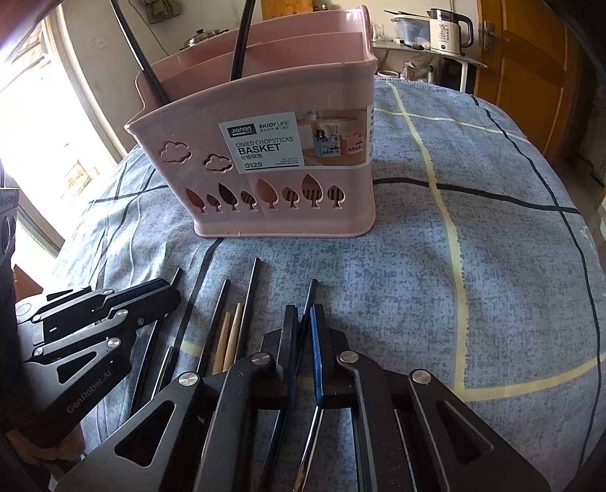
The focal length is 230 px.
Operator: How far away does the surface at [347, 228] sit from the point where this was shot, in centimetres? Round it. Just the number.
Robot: 15
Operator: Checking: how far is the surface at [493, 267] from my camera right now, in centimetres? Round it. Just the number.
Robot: 11
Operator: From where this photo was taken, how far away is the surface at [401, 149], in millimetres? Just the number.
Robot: 197
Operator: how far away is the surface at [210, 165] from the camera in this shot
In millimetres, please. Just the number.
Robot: 122
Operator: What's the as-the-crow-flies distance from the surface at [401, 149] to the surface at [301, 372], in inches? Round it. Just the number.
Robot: 8
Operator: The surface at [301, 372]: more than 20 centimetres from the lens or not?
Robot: no
